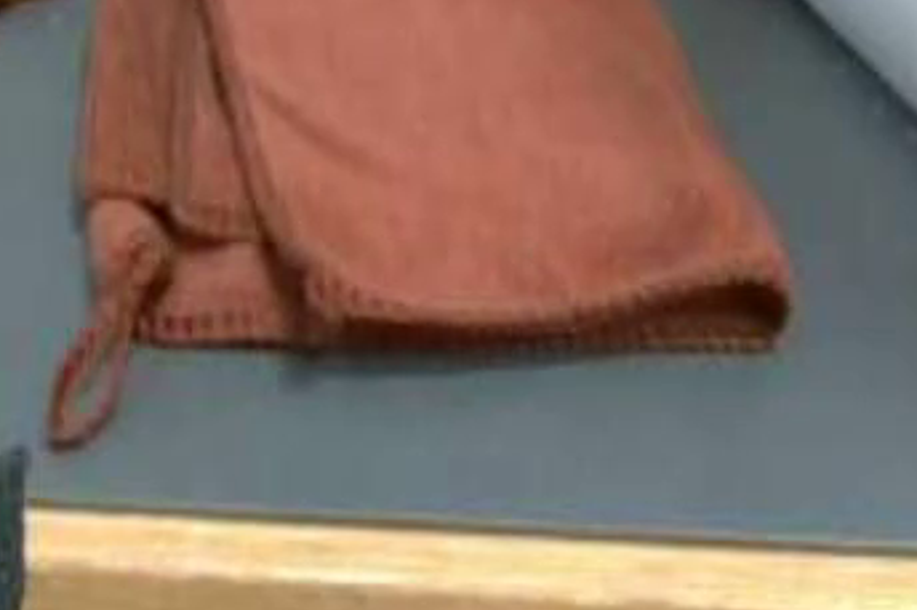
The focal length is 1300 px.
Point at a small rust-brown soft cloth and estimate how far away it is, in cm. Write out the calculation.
Position in the image: (390, 105)
Edges: (80, 161), (690, 74)
Size in pixels = √((690 − 80)² + (161 − 74)²) = 616 px
Actual size ≈ 15.3 cm
Depth = focal length × actual size / size in pixels = 1300 × 15.3 / 616 = 32.3 cm
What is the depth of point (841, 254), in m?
0.303
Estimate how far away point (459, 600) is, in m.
0.226
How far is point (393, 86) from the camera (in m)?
0.328
